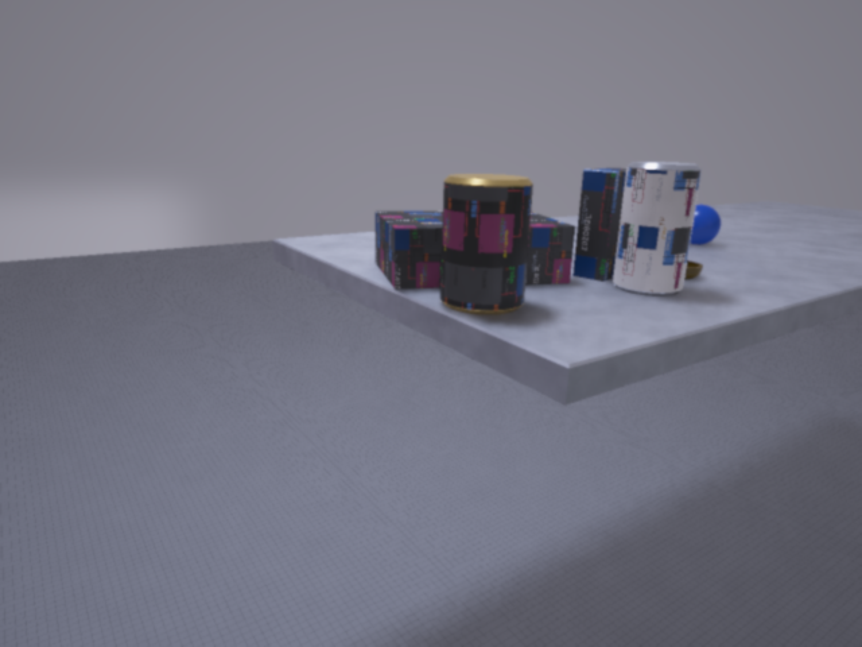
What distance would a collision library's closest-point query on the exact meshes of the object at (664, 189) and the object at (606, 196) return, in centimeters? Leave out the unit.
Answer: 1.1
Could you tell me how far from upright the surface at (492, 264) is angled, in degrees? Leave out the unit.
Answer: 0
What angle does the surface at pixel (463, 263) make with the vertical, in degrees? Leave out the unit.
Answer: 0
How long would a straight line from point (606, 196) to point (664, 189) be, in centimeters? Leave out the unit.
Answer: 7.1
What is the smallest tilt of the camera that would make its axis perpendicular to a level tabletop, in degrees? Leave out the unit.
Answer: 72
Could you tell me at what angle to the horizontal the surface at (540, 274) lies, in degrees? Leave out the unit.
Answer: 90
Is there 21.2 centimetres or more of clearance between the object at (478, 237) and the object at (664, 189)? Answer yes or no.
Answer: No
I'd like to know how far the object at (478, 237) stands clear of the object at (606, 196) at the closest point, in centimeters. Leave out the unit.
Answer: 12.5
